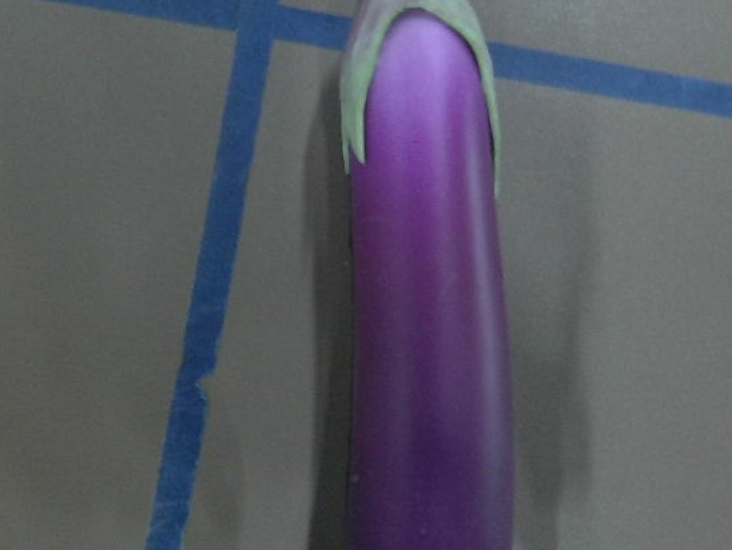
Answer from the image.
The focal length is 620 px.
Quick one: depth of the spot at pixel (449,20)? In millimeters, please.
144 mm
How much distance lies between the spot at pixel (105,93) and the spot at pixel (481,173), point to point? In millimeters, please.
107 mm
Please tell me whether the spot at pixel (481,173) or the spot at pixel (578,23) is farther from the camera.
the spot at pixel (578,23)
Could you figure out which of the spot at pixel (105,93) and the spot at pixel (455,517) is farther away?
the spot at pixel (105,93)
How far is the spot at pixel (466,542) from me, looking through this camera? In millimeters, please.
136 mm
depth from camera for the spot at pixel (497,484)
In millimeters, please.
140 mm
